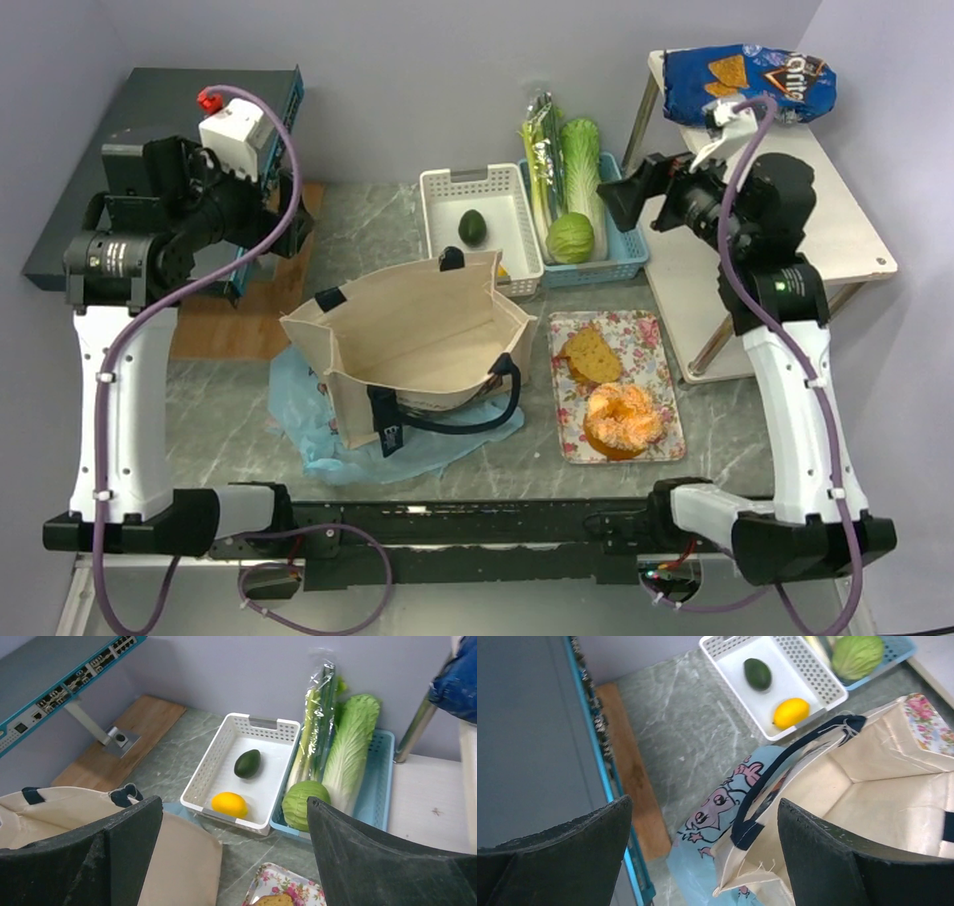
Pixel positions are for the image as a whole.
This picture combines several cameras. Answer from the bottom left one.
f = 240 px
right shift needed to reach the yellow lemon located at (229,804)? No.
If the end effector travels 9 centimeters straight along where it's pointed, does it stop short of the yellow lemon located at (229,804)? Yes.
